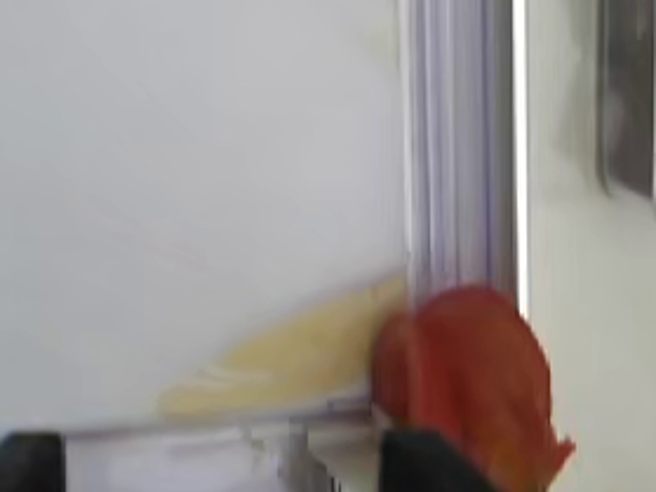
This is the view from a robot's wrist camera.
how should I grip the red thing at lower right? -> gently, it may be soft
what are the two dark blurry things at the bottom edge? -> They look like the gripper's own fingertips.
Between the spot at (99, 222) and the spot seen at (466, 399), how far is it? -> 4.2 inches.
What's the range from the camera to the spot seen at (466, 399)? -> 11.4 inches.
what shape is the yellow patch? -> long tapered wedge
